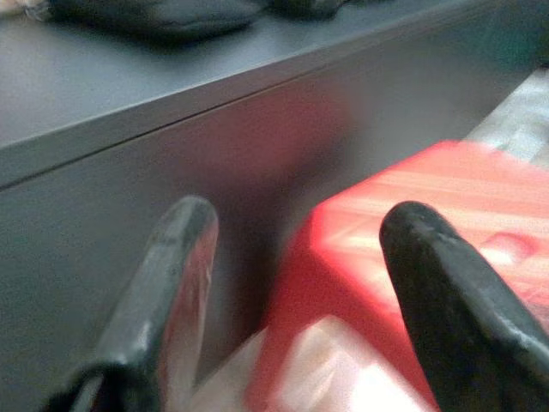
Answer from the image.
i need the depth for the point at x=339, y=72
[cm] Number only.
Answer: 28.3
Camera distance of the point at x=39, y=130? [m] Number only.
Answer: 0.143
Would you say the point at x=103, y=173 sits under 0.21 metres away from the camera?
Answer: yep
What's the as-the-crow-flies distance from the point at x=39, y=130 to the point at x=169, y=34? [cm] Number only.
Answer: 10.9
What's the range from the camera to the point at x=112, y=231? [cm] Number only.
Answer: 18.7
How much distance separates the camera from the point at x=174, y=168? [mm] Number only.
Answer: 199
